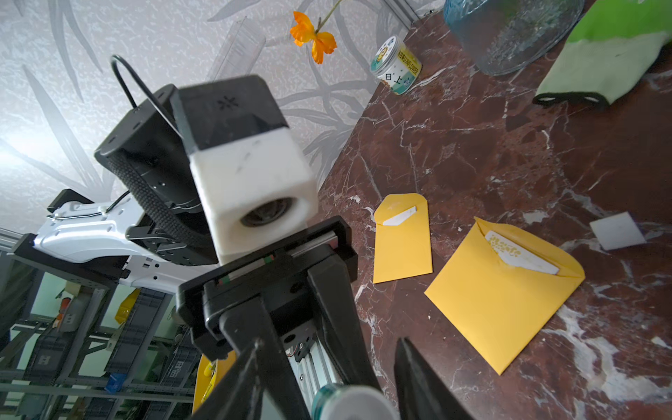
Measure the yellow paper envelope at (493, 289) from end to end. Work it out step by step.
Real span ≈ 12.2 cm
Edge pixels: (459, 330), (538, 238)
Apparent span = √((538 − 459)² + (330 − 238)²) = 121 px
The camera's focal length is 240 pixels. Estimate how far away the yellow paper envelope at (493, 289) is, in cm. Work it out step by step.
Depth = focal length × real span ÷ apparent span = 240 × 12.2 ÷ 121 = 24.2 cm
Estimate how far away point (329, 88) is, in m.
0.72
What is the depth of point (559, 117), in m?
0.27
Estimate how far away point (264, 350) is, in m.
0.09
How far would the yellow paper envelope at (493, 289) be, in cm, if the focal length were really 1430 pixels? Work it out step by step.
Depth = focal length × real span ÷ apparent span = 1430 × 12.2 ÷ 121 = 144.2 cm
